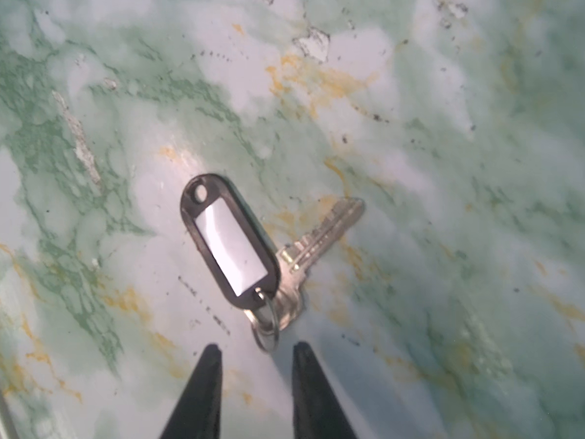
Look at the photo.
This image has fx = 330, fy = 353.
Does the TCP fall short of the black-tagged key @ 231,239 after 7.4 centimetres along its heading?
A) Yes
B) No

B

